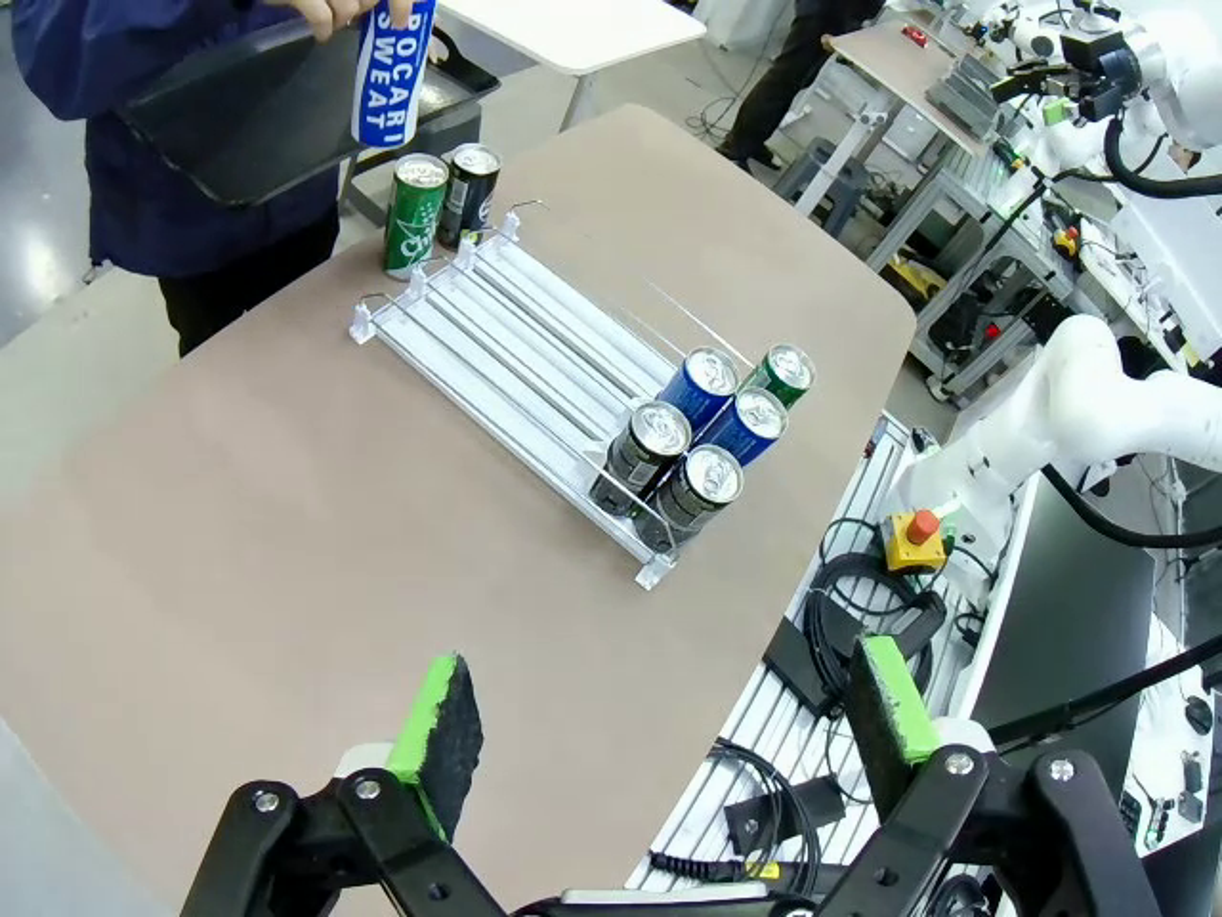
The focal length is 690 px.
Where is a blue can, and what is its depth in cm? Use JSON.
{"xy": [753, 421], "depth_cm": 57.1}
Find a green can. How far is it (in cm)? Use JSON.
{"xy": [417, 195], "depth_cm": 60.1}
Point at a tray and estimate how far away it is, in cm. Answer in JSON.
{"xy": [252, 115], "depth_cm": 56.7}
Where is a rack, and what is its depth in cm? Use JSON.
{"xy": [548, 367], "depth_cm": 69.8}
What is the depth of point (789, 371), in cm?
61.6
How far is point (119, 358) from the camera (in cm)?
141.0
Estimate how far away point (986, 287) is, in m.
2.37
